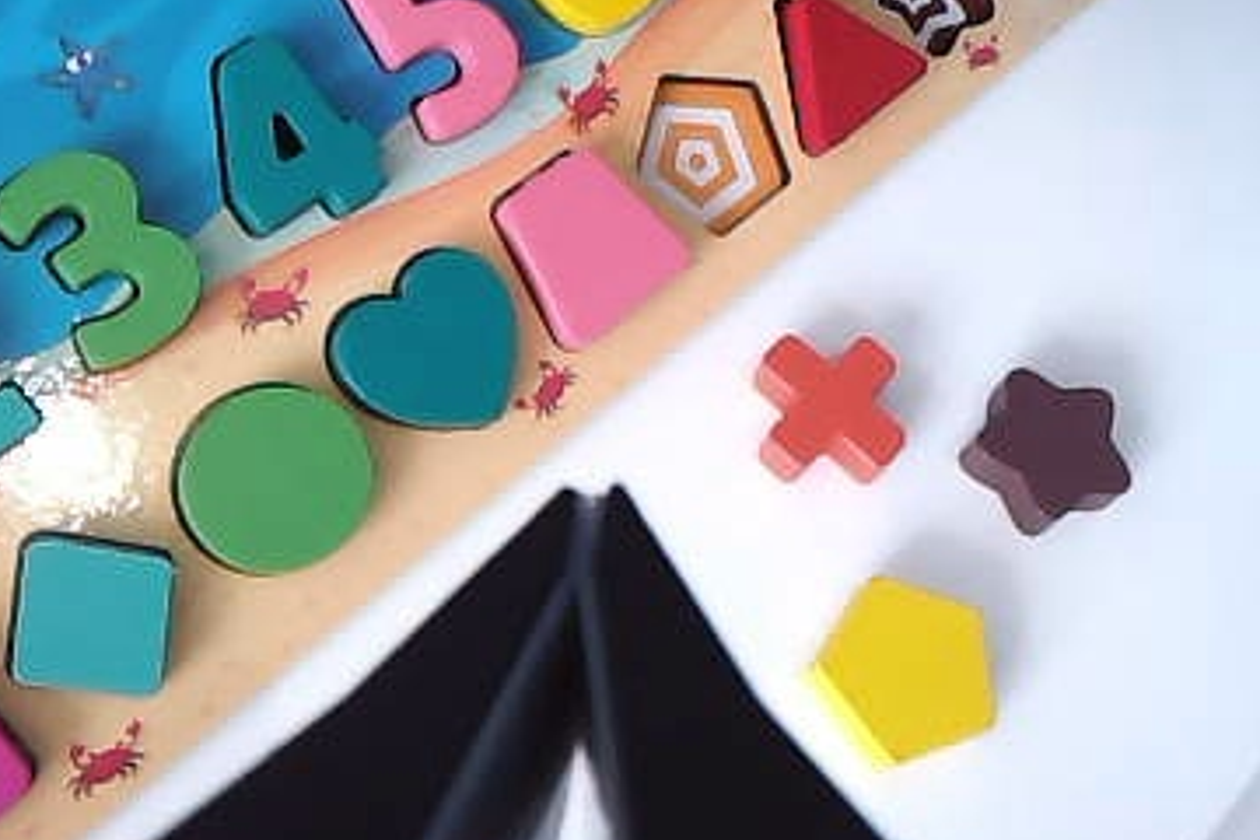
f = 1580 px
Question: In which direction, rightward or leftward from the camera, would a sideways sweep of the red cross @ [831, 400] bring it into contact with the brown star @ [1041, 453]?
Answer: rightward

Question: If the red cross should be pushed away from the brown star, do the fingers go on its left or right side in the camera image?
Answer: right

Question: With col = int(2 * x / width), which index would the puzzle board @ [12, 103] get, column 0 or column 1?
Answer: column 0

